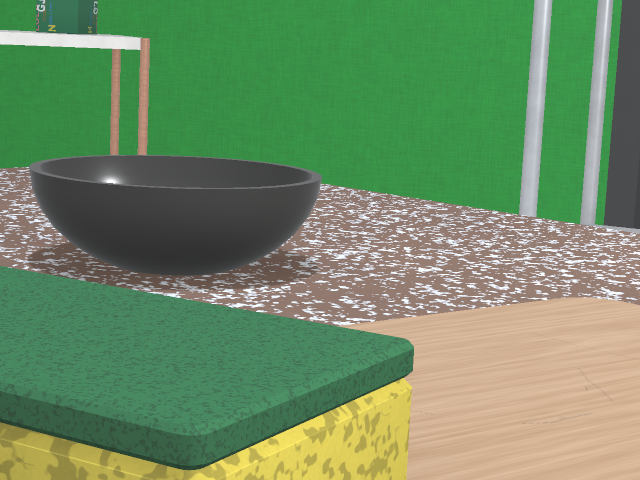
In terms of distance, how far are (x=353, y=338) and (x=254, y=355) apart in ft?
0.071

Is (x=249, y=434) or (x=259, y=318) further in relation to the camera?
(x=259, y=318)

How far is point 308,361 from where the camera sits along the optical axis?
0.661 ft

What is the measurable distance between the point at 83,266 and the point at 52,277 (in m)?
0.160

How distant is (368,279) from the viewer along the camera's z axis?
0.416 metres

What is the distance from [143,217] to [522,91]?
2.613m

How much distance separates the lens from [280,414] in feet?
0.597

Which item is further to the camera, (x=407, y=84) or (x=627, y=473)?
(x=407, y=84)

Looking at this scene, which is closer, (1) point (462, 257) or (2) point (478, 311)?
(2) point (478, 311)

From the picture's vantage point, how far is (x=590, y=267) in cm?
45.8

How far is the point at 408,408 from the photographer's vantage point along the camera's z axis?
0.218m

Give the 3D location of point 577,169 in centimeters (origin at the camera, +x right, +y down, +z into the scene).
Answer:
(57.4, -15.7, 289.0)

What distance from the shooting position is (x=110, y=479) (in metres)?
0.173

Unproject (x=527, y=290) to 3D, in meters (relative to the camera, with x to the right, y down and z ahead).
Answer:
(0.066, 0.016, 0.411)

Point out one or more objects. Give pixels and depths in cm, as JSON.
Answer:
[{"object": "bowl", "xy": [174, 214], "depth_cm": 37.9}]

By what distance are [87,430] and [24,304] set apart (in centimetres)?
6.3

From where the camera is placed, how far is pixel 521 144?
2938 millimetres

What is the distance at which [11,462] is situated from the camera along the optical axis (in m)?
0.182
